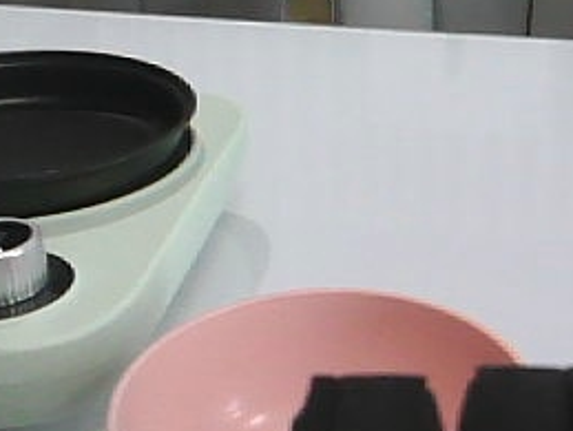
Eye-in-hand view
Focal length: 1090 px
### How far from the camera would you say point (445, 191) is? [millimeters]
619 mm

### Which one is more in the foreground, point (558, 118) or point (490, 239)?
Point (490, 239)

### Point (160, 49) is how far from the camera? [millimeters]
851 mm

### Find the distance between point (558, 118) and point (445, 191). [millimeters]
148 mm

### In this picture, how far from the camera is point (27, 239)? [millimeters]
401 mm

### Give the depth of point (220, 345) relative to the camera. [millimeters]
386 mm

